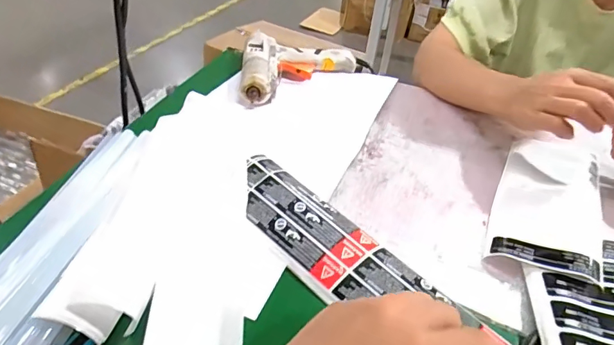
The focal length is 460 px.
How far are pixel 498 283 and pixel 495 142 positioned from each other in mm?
230

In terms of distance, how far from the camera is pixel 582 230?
416 mm

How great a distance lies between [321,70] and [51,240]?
43.6cm

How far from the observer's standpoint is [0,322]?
0.300 meters

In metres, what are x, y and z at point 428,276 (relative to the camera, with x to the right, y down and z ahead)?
(0.099, 0.085, 0.378)

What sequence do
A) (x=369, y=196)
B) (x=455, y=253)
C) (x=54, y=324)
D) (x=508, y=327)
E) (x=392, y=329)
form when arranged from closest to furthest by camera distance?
(x=392, y=329), (x=54, y=324), (x=508, y=327), (x=455, y=253), (x=369, y=196)

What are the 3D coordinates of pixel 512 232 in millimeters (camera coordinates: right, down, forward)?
(186, 54, 419)

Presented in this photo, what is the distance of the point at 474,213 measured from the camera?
0.440 metres

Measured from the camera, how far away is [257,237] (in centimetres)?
39.9

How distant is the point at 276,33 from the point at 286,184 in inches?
83.30

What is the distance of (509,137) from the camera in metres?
0.570

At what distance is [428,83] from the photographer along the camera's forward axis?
2.193 feet

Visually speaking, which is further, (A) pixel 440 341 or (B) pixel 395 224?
(B) pixel 395 224

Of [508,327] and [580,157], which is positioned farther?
[580,157]

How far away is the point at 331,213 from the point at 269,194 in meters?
0.059

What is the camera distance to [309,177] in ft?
1.496

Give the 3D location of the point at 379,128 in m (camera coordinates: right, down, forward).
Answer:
(0.086, -0.052, 0.550)

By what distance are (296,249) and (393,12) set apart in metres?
1.937

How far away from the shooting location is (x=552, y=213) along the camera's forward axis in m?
0.433

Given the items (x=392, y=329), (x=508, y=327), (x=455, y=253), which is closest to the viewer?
(x=392, y=329)

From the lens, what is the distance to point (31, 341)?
0.294m

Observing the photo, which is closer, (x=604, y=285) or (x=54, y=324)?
(x=54, y=324)

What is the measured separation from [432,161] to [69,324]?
0.375 metres
